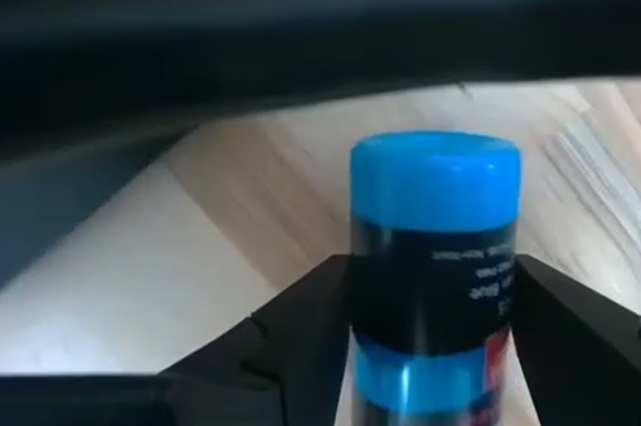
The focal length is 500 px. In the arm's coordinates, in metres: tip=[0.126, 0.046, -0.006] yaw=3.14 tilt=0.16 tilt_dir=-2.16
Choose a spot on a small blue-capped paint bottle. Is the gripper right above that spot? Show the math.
Small blue-capped paint bottle: pixel (433, 271)
Going straight down, the gripper lands at: (440, 270)
Error right in the picture: about -0.005 m
Error up in the picture: about 0.009 m
Picture right, in the arm's axes = (cos(yaw), sin(yaw)) = (cos(3.14), sin(3.14)) = (-1.000, 0.002)
Picture up, in the arm's axes = (-sin(yaw), cos(yaw)) = (-0.002, -1.000)
Move = error right * picture right + error up * picture up = -0.005 * (-1.000, 0.002) + 0.009 * (-0.002, -1.000) = (0.005, -0.009) m
New position = tip + move = (0.126, 0.046) + (0.005, -0.009) = (0.131, 0.037) m
Distance to move = sqrt(0.005^2 + (-0.009)^2) = 0.010 m
Lined up (within 0.02 m)? 0.010 < 0.02, so yes
